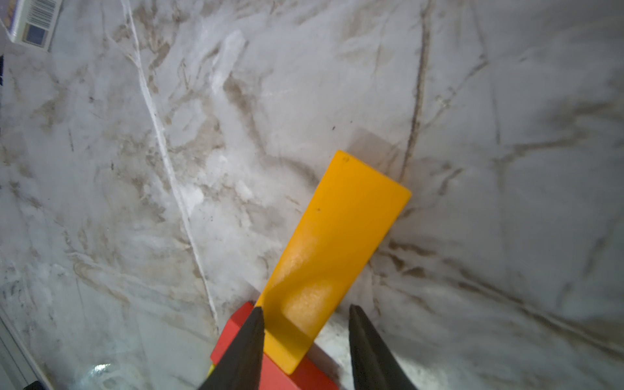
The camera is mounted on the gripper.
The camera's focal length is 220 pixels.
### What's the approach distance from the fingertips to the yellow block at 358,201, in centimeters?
0.6

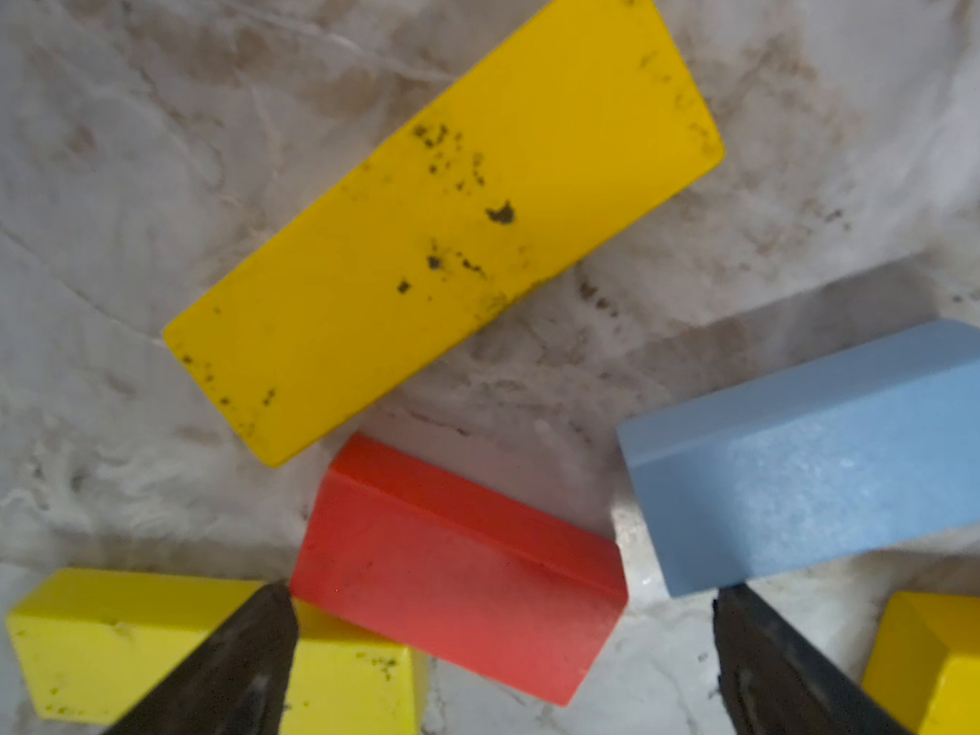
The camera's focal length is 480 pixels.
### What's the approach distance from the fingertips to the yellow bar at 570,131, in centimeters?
1.3

